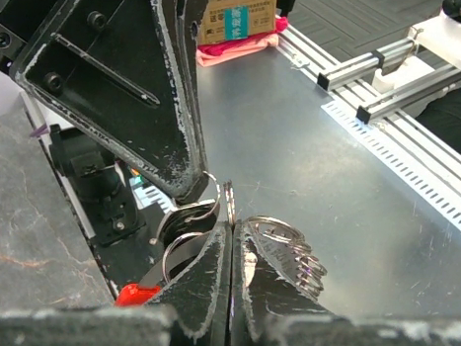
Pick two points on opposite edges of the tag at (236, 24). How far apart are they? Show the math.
Physical size ≈ 6.1 cm
Endpoints: (236, 7), (236, 39)
Size in the image = 39 - 7 = 32 px
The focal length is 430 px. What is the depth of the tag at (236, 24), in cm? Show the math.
Distance from the camera = focal length · physical size / size in the image = 430 · 6.1 / 32 = 82.0 cm
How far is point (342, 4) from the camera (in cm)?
269.2
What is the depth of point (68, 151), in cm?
53.7
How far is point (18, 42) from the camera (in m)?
0.166
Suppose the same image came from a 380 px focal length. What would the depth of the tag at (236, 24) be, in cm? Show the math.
Distance from the camera = focal length · physical size / size in the image = 380 · 6.1 / 32 = 72.4 cm
